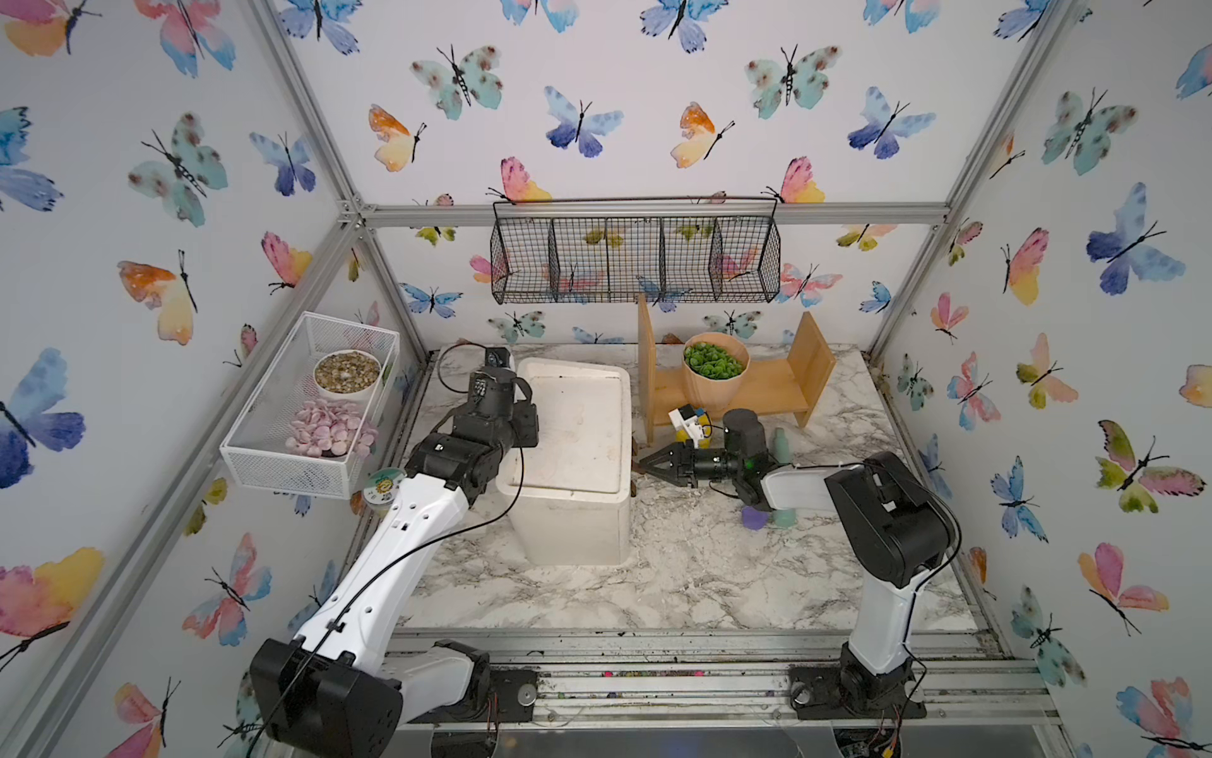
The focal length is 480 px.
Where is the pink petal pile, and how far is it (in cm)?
(319, 426), 63.6 cm
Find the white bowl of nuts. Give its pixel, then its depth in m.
(343, 374), 0.736 m
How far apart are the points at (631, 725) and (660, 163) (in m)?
0.968
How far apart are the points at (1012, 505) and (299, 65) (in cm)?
140.1
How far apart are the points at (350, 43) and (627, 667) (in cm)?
109.5
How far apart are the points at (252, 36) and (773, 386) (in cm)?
107.9
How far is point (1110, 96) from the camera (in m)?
0.665
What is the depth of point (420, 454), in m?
0.522
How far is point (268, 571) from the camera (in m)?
0.752
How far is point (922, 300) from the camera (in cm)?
108.0
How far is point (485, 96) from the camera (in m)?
0.815
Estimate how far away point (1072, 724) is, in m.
0.723
